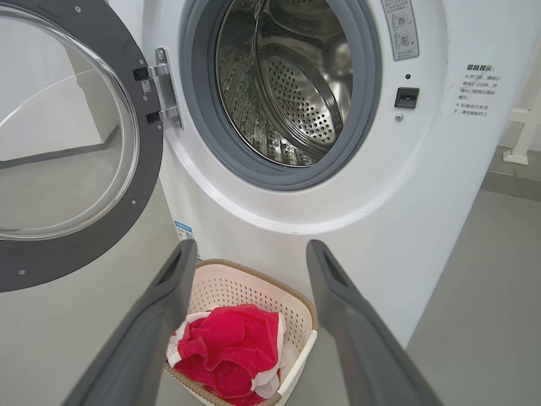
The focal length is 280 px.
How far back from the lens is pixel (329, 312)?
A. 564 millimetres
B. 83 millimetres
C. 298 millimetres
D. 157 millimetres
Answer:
B
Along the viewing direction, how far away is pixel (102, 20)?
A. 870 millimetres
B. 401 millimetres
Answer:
B
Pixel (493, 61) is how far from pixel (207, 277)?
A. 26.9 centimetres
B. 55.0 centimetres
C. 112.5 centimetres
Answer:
B
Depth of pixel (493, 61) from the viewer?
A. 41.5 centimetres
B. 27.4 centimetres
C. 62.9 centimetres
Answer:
B
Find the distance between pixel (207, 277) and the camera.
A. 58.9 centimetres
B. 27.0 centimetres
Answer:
A
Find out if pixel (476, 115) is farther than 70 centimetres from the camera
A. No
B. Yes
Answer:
A
